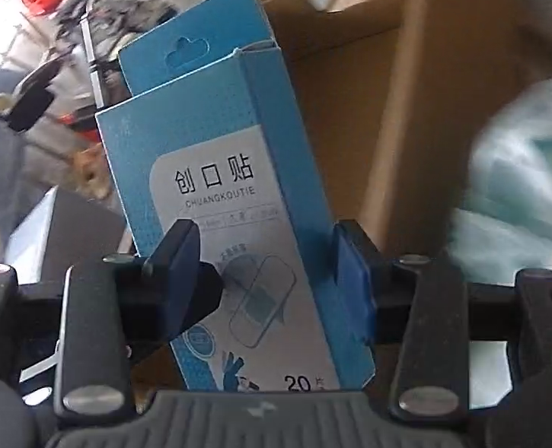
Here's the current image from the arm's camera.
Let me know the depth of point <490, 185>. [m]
About 0.263m.
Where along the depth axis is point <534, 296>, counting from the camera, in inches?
About 3.3in.
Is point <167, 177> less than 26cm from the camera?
Yes.
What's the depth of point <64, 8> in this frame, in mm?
About 1962mm.
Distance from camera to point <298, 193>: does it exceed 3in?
Yes.
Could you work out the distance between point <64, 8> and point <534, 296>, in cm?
About 221.9cm.
